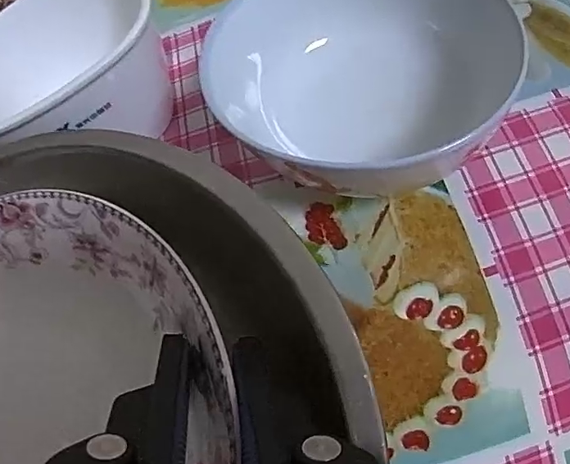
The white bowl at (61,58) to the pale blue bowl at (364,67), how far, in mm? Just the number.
172
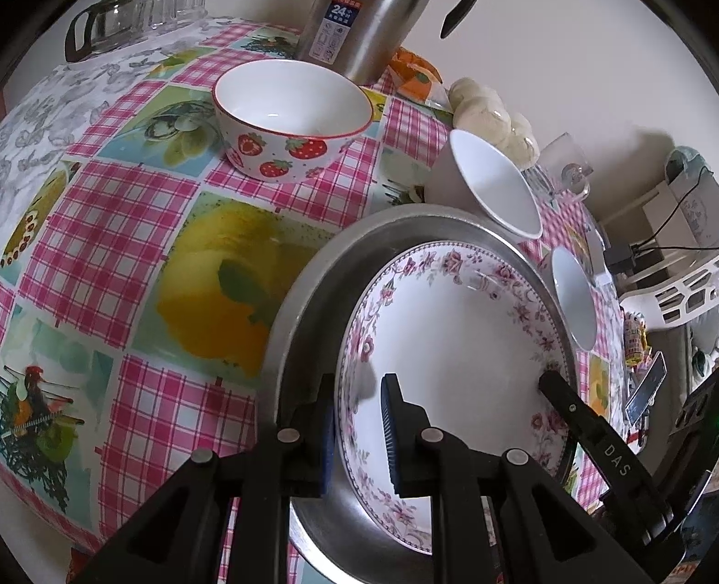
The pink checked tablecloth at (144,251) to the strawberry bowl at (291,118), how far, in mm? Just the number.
164
